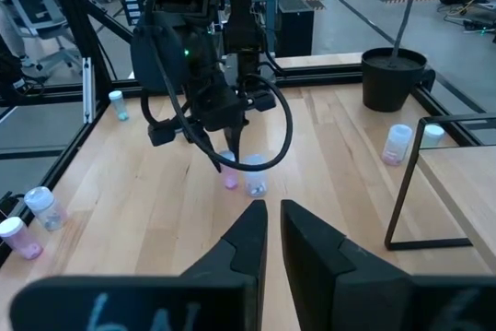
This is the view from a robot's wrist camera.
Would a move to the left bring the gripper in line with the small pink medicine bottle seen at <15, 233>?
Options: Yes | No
Yes
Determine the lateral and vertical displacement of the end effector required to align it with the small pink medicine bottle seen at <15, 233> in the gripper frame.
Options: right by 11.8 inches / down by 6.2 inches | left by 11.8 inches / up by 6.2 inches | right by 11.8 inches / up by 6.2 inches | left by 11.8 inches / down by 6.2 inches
left by 11.8 inches / down by 6.2 inches
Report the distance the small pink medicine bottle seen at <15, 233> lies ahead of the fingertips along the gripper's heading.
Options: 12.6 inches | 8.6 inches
8.6 inches
